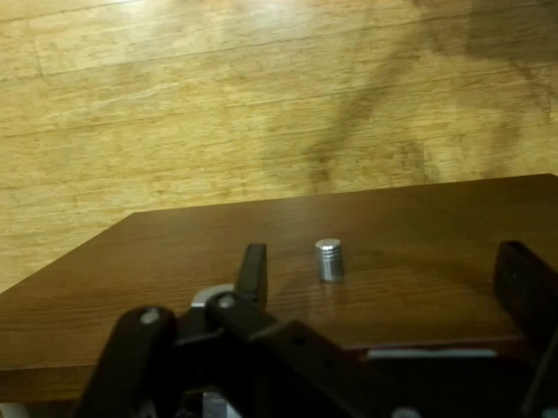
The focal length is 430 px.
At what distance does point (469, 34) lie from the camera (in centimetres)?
98.1

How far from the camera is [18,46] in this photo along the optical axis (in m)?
1.128

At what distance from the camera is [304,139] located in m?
1.093

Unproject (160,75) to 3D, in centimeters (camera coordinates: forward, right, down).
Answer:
(109.8, -29.8, -33.8)

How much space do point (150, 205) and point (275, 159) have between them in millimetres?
372

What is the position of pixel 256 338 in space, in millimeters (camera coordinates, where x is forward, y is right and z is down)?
(96, -5, 29)

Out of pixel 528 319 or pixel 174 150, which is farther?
pixel 174 150

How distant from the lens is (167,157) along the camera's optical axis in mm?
1151

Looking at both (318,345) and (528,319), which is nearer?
(318,345)

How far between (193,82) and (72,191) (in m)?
0.465

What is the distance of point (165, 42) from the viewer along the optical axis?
3.527 ft

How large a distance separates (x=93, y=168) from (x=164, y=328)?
3.903ft

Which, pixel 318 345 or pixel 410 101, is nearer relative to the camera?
pixel 318 345

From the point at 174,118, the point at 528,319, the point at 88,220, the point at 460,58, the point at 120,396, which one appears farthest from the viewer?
the point at 88,220

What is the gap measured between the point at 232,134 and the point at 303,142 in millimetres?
186

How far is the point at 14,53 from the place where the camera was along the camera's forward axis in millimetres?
1135

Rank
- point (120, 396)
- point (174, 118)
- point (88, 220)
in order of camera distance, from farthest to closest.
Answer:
point (88, 220) > point (174, 118) > point (120, 396)

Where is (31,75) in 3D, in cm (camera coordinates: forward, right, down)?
(114.4, -63.9, -34.6)

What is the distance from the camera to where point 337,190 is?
1.117 m

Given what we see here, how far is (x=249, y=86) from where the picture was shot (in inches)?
42.34

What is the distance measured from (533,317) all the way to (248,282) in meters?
0.090

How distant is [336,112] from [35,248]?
0.947 metres

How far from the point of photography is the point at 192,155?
44.92 inches
